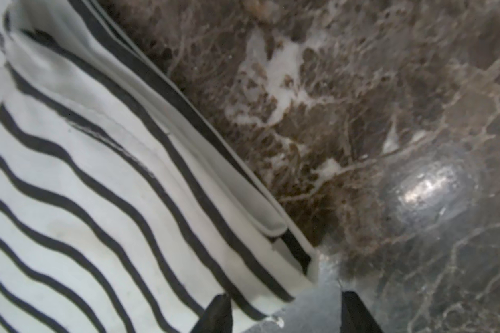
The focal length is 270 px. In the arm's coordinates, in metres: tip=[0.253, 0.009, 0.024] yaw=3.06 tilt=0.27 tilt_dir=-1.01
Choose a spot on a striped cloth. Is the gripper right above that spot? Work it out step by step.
Striped cloth: pixel (87, 213)
Where the gripper would land: (286, 292)
Gap right in the picture ~ -0.081 m
Gap up in the picture ~ 0.023 m
Picture right, in the arm's axes = (cos(yaw), sin(yaw)) = (cos(3.06), sin(3.06)) = (-0.997, 0.082)
Picture up, in the arm's axes = (-sin(yaw), cos(yaw)) = (-0.082, -0.997)
Move = gap right * picture right + gap up * picture up = -0.081 * (-0.997, 0.082) + 0.023 * (-0.082, -0.997) = (0.079, -0.030) m
Goal = tip + move = (0.253, 0.009) + (0.079, -0.030) = (0.332, -0.021) m
Length of the move = sqrt(0.079**2 + (-0.030)**2) = 0.085 m
Lined up (within 0.02 m)? 0.085 >= 0.02, so no
